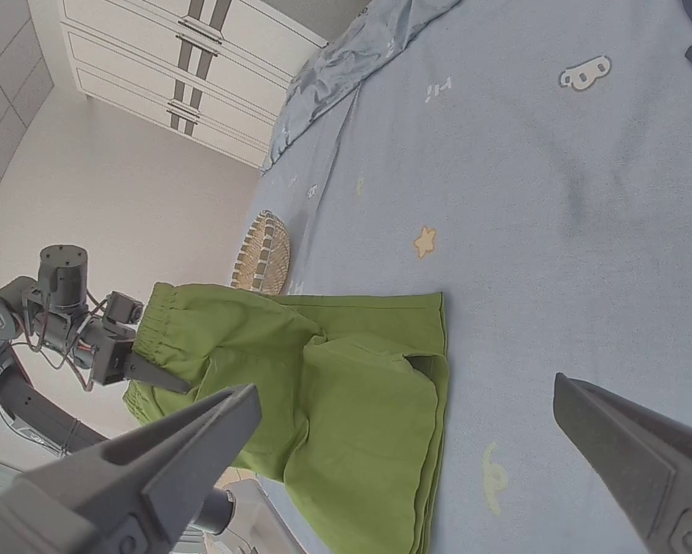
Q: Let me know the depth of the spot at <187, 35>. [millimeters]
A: Somewhere near 1265 mm.
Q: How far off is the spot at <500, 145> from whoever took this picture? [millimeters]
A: I'd say 276 mm.
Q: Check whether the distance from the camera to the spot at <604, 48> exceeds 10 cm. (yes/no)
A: Yes
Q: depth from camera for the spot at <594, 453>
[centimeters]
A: 6.1 cm, roughly.
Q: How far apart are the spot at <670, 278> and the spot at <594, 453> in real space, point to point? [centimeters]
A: I'd say 15.3 cm.
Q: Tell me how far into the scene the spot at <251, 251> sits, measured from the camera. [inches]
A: Maybe 33.1 in.
